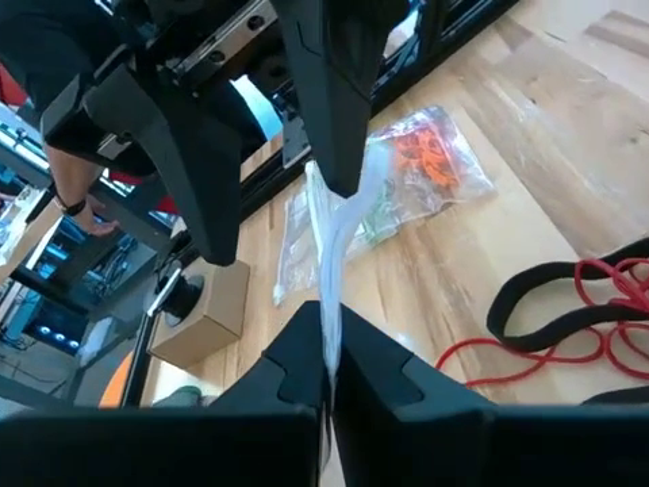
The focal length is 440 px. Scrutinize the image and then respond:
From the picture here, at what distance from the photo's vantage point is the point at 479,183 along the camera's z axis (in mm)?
364

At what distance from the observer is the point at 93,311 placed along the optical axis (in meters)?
2.315

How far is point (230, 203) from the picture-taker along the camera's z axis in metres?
0.154

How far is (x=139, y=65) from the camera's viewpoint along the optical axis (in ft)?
0.516

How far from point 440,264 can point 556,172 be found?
10.2cm

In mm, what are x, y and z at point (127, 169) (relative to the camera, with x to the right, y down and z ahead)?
(-97, -36, 208)

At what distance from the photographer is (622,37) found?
0.355m

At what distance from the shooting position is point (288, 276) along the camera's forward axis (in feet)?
1.550

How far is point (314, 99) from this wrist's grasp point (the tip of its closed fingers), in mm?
59

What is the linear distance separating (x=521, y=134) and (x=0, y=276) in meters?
1.416

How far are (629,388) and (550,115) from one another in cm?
22.2

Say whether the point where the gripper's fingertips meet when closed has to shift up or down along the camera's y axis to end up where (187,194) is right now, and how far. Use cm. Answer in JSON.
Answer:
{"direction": "up", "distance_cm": 3.6}

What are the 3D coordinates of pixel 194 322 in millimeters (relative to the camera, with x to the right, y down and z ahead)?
(-138, 83, 451)

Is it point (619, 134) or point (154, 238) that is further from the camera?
point (154, 238)

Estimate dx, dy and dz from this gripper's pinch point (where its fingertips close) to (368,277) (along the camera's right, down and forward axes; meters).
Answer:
(0.037, 0.010, 0.279)

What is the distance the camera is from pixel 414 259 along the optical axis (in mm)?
366

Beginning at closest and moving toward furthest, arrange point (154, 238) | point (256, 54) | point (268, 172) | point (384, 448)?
point (384, 448) < point (256, 54) < point (268, 172) < point (154, 238)

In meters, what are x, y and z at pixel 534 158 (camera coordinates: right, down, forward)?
(0.157, -0.063, 0.343)

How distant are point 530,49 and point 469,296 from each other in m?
0.261

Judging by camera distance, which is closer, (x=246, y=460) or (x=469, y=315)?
(x=246, y=460)

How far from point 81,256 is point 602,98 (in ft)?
7.555

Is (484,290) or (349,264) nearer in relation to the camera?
(484,290)

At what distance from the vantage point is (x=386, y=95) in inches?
21.14

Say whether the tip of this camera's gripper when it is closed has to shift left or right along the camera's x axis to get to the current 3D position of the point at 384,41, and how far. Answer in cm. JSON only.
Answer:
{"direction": "right", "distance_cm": 2.0}

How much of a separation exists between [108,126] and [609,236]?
275 millimetres

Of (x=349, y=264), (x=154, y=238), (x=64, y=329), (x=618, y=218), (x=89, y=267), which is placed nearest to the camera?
(x=618, y=218)

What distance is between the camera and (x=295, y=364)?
70mm
